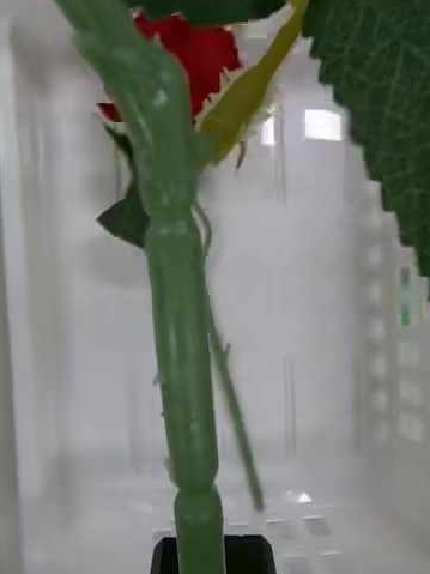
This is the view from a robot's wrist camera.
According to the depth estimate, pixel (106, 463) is 31 cm from the camera.
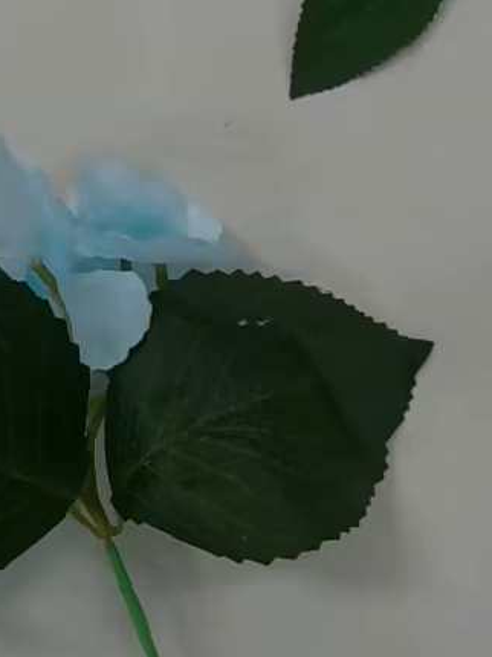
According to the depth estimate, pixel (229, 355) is 17 cm from the camera.
